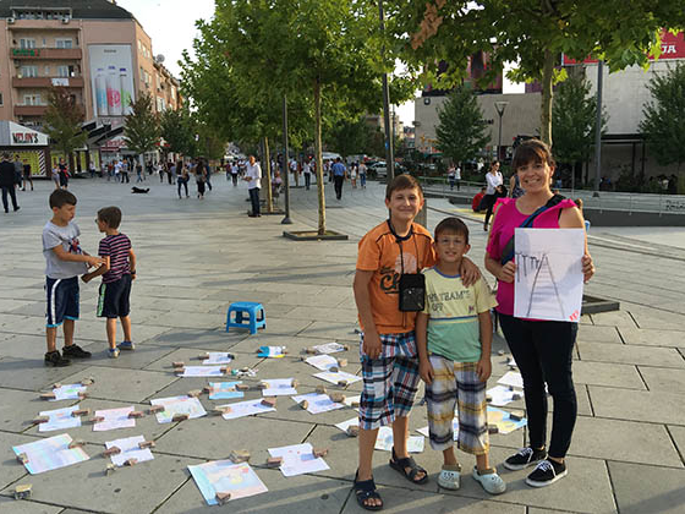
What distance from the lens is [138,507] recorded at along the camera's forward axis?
3103 mm

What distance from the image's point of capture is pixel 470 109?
4550 centimetres

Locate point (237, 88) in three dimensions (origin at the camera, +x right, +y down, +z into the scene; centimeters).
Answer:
(-295, -475, 1700)

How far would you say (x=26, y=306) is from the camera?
24.4ft

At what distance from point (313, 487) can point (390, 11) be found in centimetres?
727

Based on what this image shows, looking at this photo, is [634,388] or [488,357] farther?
[634,388]

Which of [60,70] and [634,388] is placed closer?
[634,388]

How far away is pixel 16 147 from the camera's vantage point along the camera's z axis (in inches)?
1851

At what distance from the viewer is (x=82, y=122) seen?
6247 centimetres

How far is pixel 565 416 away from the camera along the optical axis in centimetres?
319

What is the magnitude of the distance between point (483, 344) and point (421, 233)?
0.66 meters

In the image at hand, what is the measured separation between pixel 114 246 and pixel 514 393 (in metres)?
3.66

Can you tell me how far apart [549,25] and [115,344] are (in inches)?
219

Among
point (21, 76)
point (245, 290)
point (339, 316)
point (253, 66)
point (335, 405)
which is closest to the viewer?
point (335, 405)

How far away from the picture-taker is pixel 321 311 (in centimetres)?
711

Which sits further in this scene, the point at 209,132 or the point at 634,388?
the point at 209,132

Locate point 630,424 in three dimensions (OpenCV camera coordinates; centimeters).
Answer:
(191, 111, 397)

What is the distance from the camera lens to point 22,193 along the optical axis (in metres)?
31.3

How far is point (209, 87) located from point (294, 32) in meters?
8.07

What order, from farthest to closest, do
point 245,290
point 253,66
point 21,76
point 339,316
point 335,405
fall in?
point 21,76, point 253,66, point 245,290, point 339,316, point 335,405

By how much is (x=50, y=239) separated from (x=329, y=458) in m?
3.15

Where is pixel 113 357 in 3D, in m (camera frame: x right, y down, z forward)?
(-2.09, 0.92, 5.49)

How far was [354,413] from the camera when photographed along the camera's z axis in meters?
4.21
